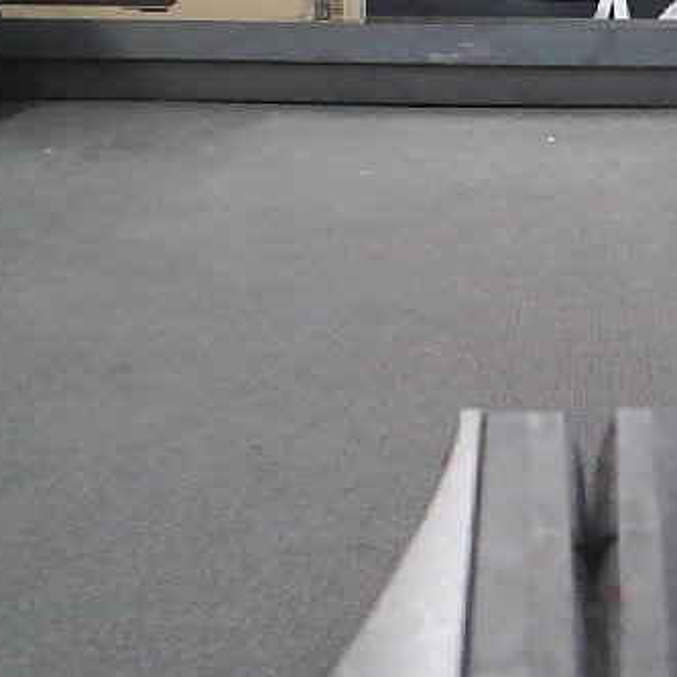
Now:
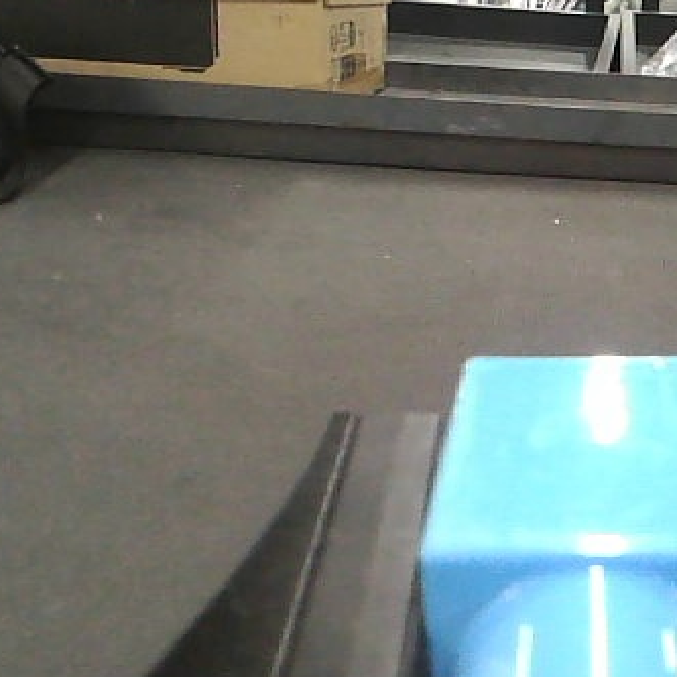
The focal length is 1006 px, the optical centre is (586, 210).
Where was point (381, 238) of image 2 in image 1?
[358, 159]
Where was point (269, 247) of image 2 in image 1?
[234, 169]
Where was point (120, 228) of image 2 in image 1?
[71, 160]
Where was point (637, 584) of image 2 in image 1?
out of view
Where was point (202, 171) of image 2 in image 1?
[165, 114]
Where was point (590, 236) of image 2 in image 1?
[588, 150]
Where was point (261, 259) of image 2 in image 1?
[224, 178]
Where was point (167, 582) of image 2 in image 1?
[89, 454]
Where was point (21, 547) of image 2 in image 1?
out of view
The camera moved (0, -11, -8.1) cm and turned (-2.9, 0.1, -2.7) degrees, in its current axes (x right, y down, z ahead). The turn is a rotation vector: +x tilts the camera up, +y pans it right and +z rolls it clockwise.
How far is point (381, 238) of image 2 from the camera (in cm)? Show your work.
Match in image 1: (358, 159)
Lens distortion: small
Without the rotation = (358, 159) rotated by (2.9, -0.1, 2.7) degrees = (359, 97)
Shift in y = 97 - 238 = -141 px
Pixels from centre = 97 - 210 = -113 px
Depth = (focal length × move down - pixels from centre × move ahead) / shift = (1006 × (-11) - (-113) × (-8.1)) / (-141) = (-11066 - 915.3) / (-141) = -11981.3 / (-141) = 85.0 cm
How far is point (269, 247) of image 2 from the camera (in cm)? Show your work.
Match in image 1: (234, 169)
Lens distortion: small
Without the rotation = (234, 169) rotated by (2.9, -0.1, 2.7) degrees = (234, 101)
Shift in y = 101 - 247 = -146 px
Pixels from centre = 101 - 210 = -109 px
Depth = (focal length × move down - pixels from centre × move ahead) / shift = (1006 × (-11) - (-109) × (-8.1)) / (-146) = (-11066 - 882.9) / (-146) = -11948.9 / (-146) = 81.8 cm
